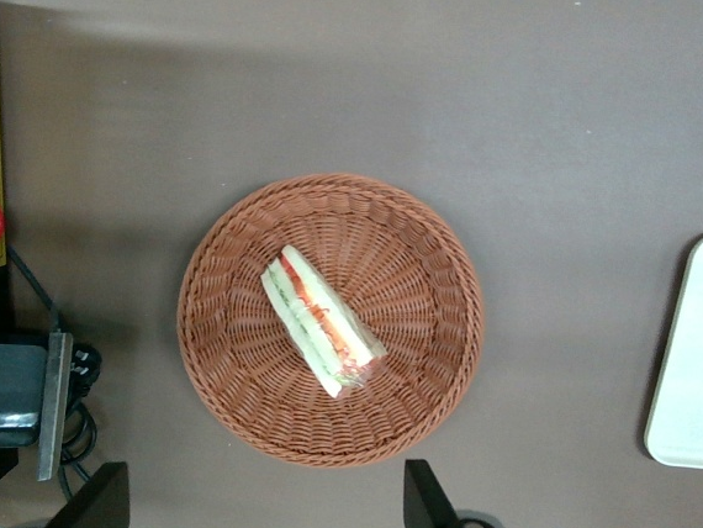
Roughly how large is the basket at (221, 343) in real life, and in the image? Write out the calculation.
True size ~ 29.3 cm
Edges: (178, 320), (482, 320)
Size in pixels = 482 - 178 = 304 px
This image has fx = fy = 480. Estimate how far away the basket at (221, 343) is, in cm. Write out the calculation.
Depth = focal length * true size / size in pixels = 480 * 29.3 / 304 = 46.3 cm
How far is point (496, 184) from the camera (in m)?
0.49
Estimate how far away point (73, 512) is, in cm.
10.8
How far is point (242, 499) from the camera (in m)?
0.55
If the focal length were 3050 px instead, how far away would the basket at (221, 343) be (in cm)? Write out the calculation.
Depth = focal length * true size / size in pixels = 3050 * 29.3 / 304 = 294.0 cm
